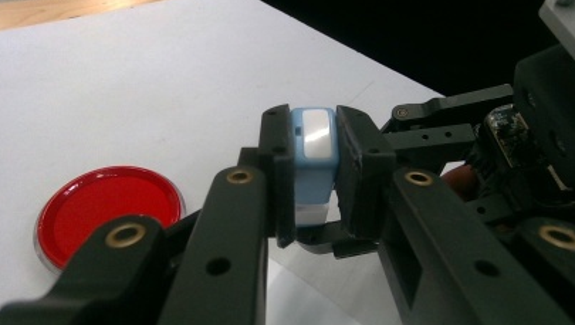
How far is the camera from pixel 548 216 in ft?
0.384

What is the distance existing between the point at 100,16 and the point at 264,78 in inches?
7.92

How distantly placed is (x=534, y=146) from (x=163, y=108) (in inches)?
10.37

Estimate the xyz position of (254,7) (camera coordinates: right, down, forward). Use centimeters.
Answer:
(-5.1, -24.2, 48.0)

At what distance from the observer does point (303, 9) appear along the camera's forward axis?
0.740 metres

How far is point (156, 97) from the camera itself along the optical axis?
28.4 cm

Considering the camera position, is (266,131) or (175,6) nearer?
(266,131)

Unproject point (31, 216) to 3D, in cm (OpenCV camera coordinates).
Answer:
(-15.4, 3.3, 18.6)

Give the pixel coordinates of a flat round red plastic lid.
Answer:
(107, 205)

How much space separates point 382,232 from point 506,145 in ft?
0.263

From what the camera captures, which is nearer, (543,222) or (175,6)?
(543,222)

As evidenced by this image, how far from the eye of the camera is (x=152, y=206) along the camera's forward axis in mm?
196

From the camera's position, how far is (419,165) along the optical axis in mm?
157

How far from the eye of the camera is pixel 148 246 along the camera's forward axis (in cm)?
5.9

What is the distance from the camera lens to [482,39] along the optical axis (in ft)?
2.091

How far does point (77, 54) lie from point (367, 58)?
1.179 feet

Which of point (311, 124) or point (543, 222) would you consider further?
point (311, 124)

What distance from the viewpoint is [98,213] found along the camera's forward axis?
0.184 m
